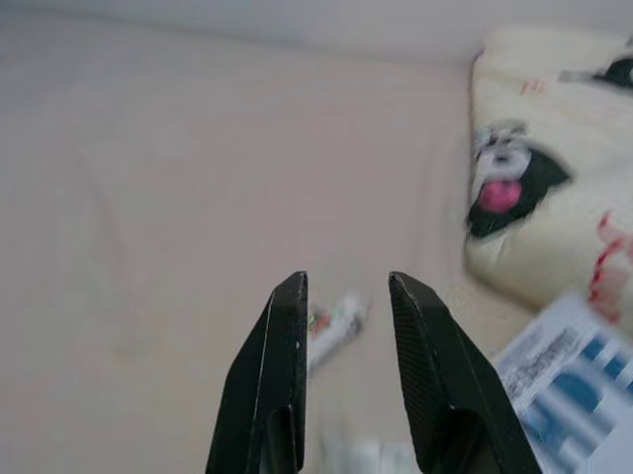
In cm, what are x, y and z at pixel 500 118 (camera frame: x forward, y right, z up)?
(55.8, 25.6, 15.7)

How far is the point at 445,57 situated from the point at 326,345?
75.9 cm

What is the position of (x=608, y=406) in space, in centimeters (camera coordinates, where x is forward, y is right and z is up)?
(27.1, 19.6, -11.6)

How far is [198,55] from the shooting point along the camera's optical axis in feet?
2.769

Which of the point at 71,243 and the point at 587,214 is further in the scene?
the point at 71,243

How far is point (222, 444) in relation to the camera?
0.062 meters

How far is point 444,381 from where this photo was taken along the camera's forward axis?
0.071 meters

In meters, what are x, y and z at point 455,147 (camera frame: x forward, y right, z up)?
(0.584, 0.201, 0.123)

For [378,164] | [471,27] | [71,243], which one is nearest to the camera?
[71,243]

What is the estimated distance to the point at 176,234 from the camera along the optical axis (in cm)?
43.0

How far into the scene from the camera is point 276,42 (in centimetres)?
91.0

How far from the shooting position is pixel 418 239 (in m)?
0.434

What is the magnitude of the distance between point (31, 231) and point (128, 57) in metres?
0.544

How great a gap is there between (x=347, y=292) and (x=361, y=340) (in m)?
0.052

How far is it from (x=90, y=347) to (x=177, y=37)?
2.638 feet

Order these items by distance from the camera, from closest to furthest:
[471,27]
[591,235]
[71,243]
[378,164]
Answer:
[591,235]
[71,243]
[378,164]
[471,27]

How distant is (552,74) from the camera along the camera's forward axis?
2.253ft

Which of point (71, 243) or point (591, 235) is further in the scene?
point (71, 243)

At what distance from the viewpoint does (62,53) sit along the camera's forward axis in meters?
0.839

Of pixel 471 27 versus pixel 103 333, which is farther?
pixel 471 27

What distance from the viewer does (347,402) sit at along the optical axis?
29.8 centimetres

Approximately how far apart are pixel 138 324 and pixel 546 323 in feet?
1.081

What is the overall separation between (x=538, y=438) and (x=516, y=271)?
0.452 feet
